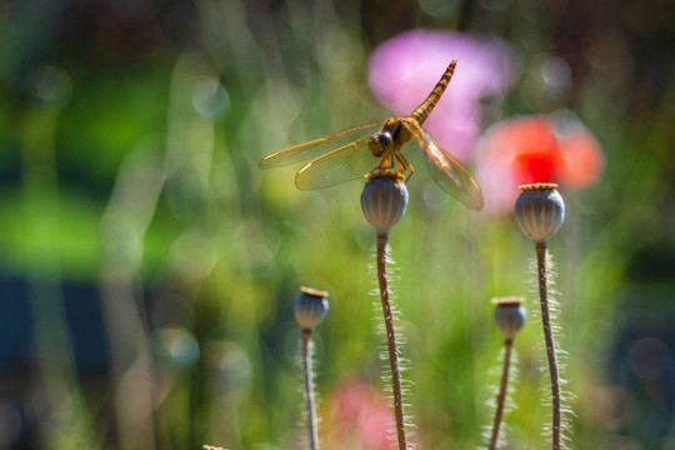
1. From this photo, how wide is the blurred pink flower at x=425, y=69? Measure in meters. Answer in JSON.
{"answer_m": 0.067}
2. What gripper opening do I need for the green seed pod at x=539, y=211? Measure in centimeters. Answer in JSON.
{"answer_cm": 1.0}
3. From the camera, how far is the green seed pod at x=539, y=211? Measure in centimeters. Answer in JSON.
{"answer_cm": 25.8}
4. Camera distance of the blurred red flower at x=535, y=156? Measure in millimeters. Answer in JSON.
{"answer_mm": 550}
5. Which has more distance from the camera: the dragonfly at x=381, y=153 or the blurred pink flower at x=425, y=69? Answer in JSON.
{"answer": "blurred pink flower"}
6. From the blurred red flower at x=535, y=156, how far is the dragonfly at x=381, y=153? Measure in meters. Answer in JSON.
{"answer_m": 0.291}
